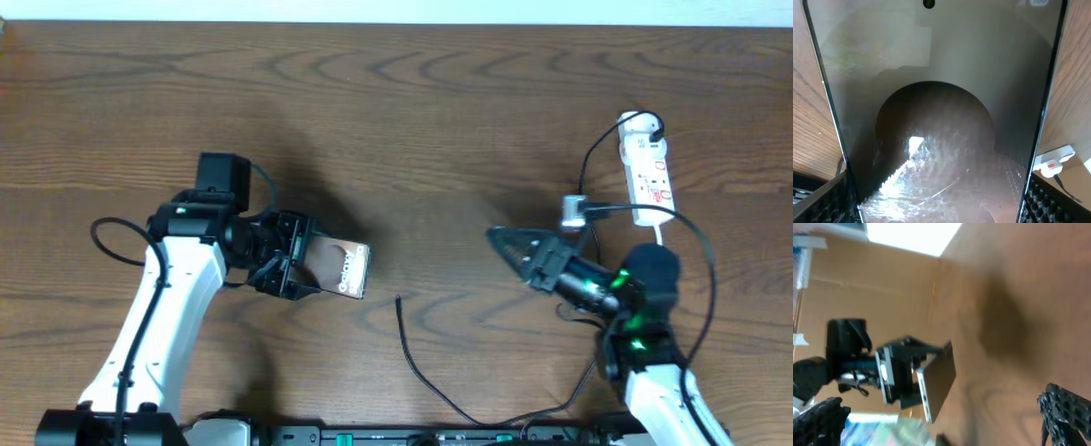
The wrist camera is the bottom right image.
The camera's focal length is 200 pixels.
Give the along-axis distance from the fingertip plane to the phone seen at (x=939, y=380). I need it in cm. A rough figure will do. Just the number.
17
